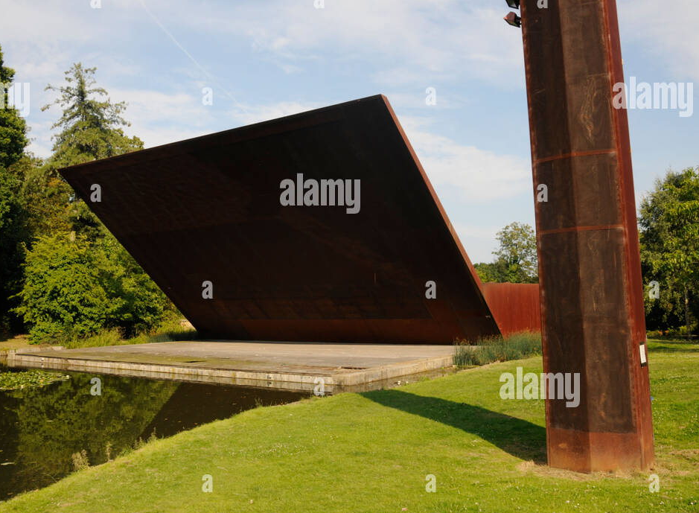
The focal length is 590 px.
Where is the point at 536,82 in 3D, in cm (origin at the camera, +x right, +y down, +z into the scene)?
(182, -171, 577)

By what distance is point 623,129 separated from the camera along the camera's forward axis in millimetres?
5789

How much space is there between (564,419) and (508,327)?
13.8 metres

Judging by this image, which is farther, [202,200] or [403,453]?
[202,200]

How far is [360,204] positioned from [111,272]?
14.9m

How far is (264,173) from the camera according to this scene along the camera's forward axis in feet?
55.3

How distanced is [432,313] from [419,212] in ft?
14.9

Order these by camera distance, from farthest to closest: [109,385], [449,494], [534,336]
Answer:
1. [534,336]
2. [109,385]
3. [449,494]

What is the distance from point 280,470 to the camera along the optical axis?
233 inches

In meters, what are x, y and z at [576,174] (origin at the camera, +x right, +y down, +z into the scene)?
(2.09, -0.76, 5.51)

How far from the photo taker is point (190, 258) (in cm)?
2209

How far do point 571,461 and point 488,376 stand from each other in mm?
6325

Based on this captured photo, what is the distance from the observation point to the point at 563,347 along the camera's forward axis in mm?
5578

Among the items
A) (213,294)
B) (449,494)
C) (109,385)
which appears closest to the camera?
(449,494)

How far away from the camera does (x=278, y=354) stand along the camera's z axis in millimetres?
18527

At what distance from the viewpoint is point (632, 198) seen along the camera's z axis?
5.82 m

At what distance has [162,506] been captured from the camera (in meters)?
5.00

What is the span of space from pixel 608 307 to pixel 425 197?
32.6 ft

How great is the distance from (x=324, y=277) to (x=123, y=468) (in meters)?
13.5

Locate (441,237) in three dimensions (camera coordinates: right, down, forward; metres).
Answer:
(2.47, -0.51, 16.08)

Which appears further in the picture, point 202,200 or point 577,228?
point 202,200

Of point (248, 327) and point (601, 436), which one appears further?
point (248, 327)

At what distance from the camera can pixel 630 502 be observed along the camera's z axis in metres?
4.60
